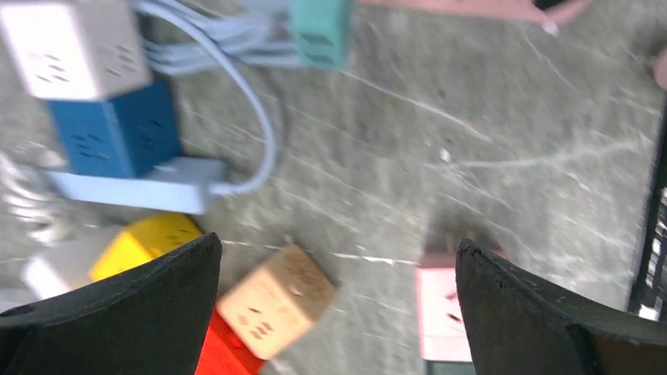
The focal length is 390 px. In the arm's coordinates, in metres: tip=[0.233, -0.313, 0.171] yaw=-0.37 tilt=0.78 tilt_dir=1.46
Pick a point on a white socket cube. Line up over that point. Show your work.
White socket cube: pixel (72, 40)
Where the gripper would land: (396, 193)
Error right in the image ≈ -0.186 m
Error up in the image ≈ 0.098 m
Image right, in the arm's axes = (cos(yaw), sin(yaw)) = (cos(-0.37), sin(-0.37)) = (0.932, -0.362)
Image up, in the arm's axes = (-sin(yaw), cos(yaw)) = (0.362, 0.932)
Move = error right × image right + error up × image up = -0.186 × (0.932, -0.362) + 0.098 × (0.362, 0.932) = (-0.138, 0.159) m
Goal = tip + move = (0.233, -0.313) + (-0.138, 0.159) = (0.095, -0.154) m
Distance to move = √((-0.138)² + 0.159²) = 0.211 m
Lined up already (within 0.02 m)? 0.211 ≥ 0.02, so no
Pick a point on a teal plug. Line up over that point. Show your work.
Teal plug: pixel (332, 31)
Where the gripper would land: (396, 193)
Error right in the image ≈ -0.015 m
Error up in the image ≈ 0.089 m
Image right, in the arm's axes = (cos(yaw), sin(yaw)) = (cos(-0.37), sin(-0.37)) = (0.932, -0.362)
Image up, in the arm's axes = (-sin(yaw), cos(yaw)) = (0.362, 0.932)
Move = error right × image right + error up × image up = -0.015 × (0.932, -0.362) + 0.089 × (0.362, 0.932) = (0.018, 0.088) m
Goal = tip + move = (0.233, -0.313) + (0.018, 0.088) = (0.251, -0.225) m
Distance to move = √(0.018² + 0.088²) = 0.090 m
Lined up already (within 0.02 m)? 0.090 ≥ 0.02, so no
